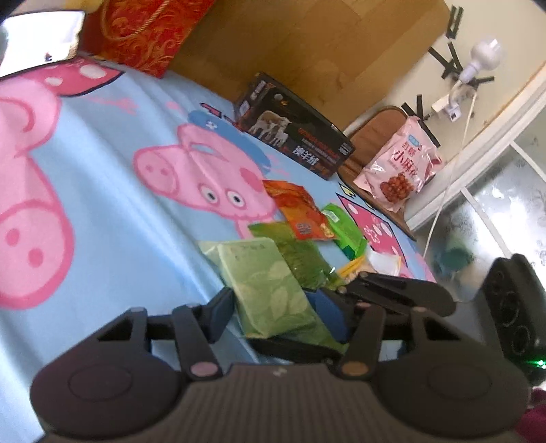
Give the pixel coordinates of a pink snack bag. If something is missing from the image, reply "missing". <399, 166>
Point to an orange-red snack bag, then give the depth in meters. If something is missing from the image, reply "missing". <296, 211>, 0.264 m
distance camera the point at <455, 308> 0.146 m
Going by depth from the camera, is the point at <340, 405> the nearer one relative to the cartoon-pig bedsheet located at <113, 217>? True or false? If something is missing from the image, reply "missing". True
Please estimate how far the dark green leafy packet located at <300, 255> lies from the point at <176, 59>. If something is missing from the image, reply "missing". 0.408 m
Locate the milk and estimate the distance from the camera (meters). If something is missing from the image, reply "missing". missing
